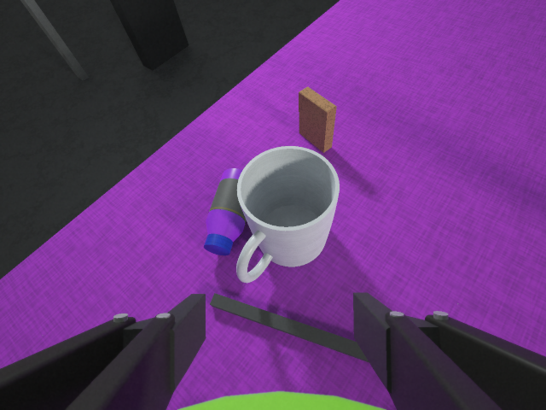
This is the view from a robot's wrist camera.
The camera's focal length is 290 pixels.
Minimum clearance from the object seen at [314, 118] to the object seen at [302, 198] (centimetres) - 8.6 cm
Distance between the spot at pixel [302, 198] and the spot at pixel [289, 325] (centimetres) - 14.3 cm
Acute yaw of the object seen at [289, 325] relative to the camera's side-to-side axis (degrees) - 19°
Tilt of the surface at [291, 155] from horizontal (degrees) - 89°
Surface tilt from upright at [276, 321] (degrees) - 90°
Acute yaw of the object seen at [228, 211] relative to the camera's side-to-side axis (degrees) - 78°
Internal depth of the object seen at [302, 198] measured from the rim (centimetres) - 10.0 cm
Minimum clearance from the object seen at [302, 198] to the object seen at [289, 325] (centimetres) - 2.7 cm
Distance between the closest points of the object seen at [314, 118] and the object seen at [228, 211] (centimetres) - 10.7 cm
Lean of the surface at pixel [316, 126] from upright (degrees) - 0°
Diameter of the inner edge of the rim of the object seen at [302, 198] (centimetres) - 8.6 cm
